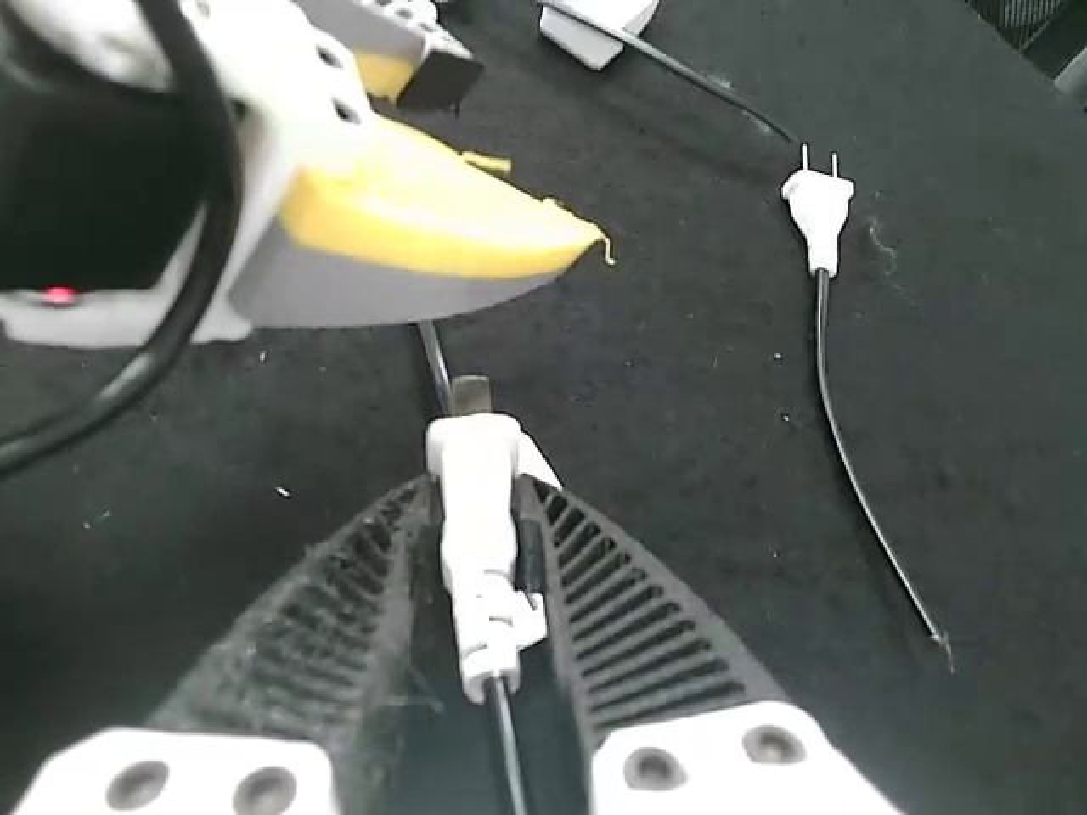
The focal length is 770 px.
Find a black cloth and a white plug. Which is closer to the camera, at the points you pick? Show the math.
Black cloth: pixel (654, 372), depth ≈ 24.4 cm
White plug: pixel (817, 196), depth ≈ 28.5 cm
Comparison: 24.4 < 28.5
Answer: black cloth
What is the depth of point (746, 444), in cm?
24.1
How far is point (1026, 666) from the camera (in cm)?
23.0
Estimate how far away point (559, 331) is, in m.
0.243
